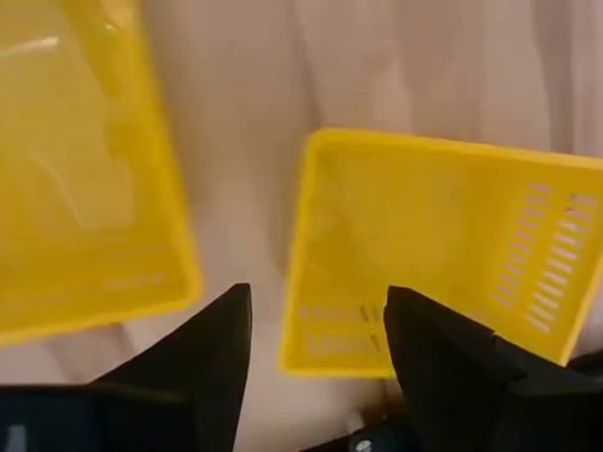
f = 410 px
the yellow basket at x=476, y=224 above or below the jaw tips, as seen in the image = above
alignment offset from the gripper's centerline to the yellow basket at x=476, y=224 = 4.0 inches right; 1.0 inches down
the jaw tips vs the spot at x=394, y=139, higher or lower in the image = lower
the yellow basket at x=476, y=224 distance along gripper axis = 4.9 inches
